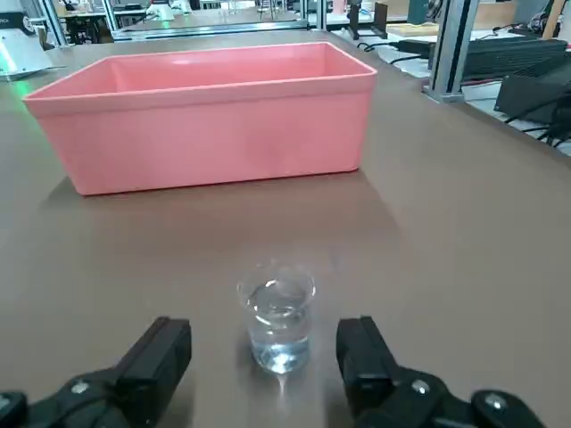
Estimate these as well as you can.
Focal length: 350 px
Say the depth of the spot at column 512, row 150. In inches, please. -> 16.0 in, roughly.
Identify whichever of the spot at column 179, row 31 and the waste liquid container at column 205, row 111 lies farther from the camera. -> My answer is the spot at column 179, row 31.
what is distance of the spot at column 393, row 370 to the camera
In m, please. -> Roughly 0.103 m.
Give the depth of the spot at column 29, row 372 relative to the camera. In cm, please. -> It's about 19.1 cm away.
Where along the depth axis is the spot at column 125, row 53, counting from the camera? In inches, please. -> I'd say 48.9 in.
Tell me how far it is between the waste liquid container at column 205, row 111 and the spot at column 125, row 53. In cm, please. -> roughly 117.5 cm
